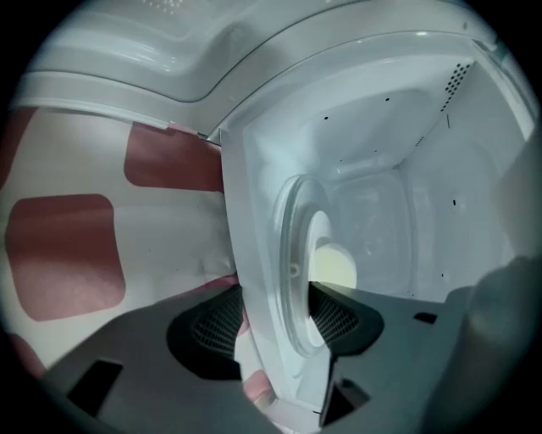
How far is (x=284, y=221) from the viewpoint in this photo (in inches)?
3.88

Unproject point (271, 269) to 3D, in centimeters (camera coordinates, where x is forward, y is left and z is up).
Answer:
(8.2, 0.0, -3.3)

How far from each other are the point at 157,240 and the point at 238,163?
7.7cm

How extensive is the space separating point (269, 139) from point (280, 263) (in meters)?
0.099

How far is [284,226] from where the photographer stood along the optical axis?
9.7 centimetres

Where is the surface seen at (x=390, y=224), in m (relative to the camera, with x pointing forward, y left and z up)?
(0.213, -0.251, -0.009)

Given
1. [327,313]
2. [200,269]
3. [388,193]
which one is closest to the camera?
[327,313]

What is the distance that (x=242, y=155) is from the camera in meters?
0.082

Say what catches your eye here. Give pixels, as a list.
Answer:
- white plate [318, 230]

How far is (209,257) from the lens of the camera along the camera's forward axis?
9.6 centimetres

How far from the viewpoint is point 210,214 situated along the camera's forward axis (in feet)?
0.337

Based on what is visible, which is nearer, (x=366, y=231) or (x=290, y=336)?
(x=290, y=336)

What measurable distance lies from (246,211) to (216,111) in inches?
2.86

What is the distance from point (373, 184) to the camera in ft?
0.743

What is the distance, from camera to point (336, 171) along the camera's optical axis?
23.1 centimetres

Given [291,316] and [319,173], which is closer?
[291,316]

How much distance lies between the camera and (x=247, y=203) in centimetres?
8.2

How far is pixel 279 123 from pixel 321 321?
145 millimetres
